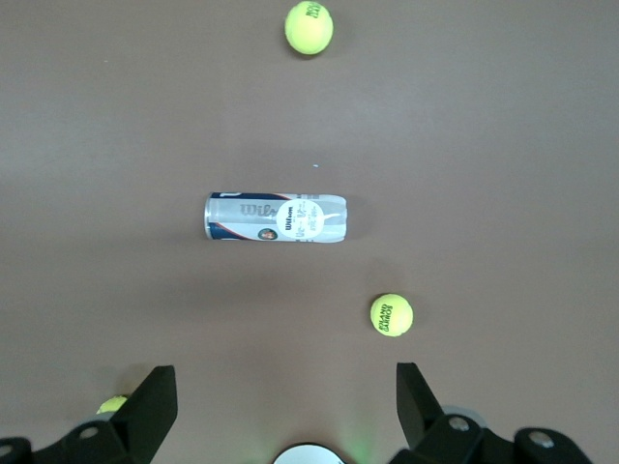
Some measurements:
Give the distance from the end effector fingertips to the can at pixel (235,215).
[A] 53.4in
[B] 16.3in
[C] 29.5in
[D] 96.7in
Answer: [B] 16.3in
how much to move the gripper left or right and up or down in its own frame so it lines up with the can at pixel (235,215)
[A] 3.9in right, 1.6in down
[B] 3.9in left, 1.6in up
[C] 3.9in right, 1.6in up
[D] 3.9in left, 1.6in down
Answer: [B] 3.9in left, 1.6in up
